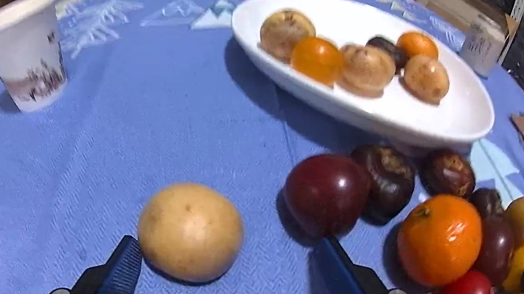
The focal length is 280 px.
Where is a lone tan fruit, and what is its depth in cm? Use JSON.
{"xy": [190, 232], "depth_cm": 10.1}
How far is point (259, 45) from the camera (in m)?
0.214
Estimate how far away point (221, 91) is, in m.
0.201
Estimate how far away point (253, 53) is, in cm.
16.9
